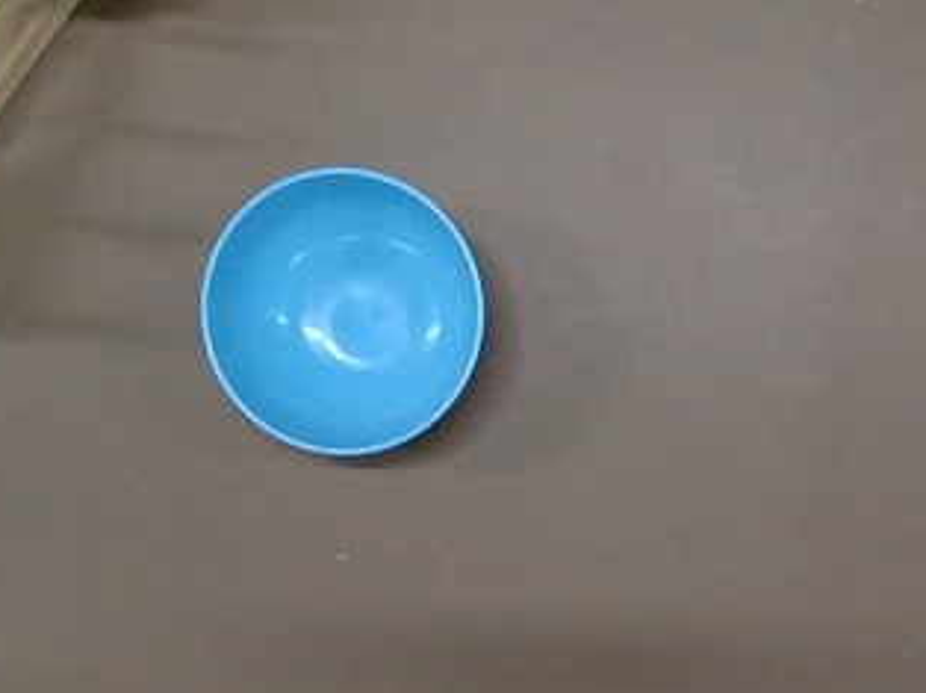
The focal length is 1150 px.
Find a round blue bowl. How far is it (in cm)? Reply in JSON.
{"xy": [340, 299], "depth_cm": 57.5}
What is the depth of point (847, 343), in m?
0.585
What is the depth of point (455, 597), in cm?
60.0
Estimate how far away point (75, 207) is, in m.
0.588
